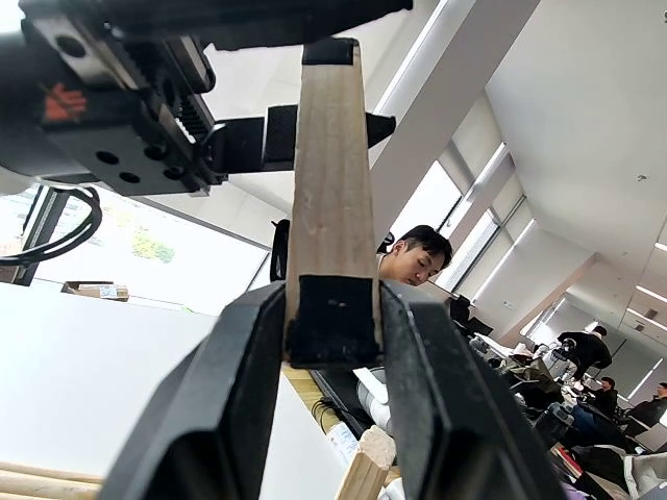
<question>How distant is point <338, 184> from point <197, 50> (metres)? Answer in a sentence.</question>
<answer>Point <338, 184> lies at a distance from point <197, 50> of about 0.077 m.</answer>
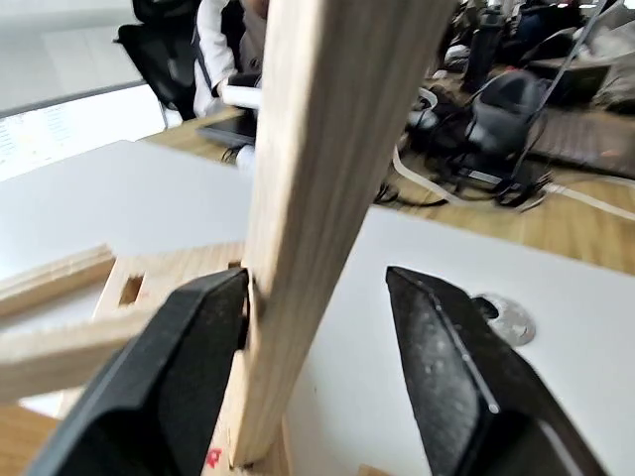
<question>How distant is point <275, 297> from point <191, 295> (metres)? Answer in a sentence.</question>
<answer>Point <275, 297> lies at a distance from point <191, 295> of about 0.023 m.</answer>
